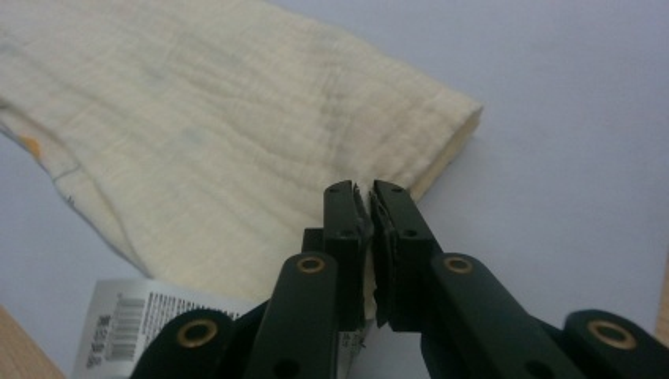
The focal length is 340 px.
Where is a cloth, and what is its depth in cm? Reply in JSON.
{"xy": [193, 109], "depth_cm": 17.6}
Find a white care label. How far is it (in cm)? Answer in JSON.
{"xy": [136, 305], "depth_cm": 10.6}
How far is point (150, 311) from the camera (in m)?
0.10
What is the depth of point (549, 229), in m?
0.13
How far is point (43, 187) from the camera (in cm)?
16.1
